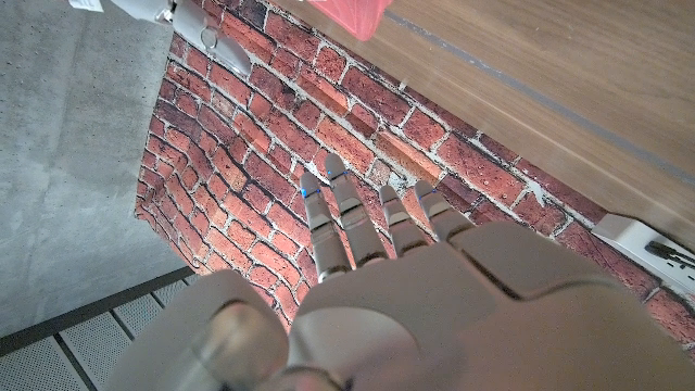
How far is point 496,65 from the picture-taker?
0.850 feet

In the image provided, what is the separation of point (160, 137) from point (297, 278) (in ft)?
2.356

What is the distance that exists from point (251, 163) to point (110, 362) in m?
1.186

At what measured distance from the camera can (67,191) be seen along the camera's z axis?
34.11 inches

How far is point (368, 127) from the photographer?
2.013 feet

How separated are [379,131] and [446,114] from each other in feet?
0.511

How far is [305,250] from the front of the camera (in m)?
0.730

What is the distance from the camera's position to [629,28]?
0.140 m

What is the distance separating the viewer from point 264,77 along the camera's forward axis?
0.724m

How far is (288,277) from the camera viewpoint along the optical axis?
764mm

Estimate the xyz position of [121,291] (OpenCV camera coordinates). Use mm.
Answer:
(-1224, 457, 1337)

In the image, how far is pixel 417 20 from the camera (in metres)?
0.277

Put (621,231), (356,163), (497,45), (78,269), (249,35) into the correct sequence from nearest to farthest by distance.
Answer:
(497,45)
(621,231)
(356,163)
(249,35)
(78,269)

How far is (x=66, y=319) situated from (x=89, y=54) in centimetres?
114.2

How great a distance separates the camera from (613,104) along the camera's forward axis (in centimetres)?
20.3

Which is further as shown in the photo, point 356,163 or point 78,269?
point 78,269

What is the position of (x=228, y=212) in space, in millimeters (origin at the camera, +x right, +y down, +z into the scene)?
(-364, 31, 773)

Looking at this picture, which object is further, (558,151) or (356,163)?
(356,163)

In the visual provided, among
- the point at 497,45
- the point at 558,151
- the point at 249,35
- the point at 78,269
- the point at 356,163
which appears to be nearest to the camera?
the point at 497,45

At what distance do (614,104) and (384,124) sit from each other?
42.6 cm

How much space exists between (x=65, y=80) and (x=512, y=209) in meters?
1.243

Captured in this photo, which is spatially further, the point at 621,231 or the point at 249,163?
the point at 249,163

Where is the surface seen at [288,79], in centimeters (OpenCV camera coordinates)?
(-15.4, -32.1, 69.1)
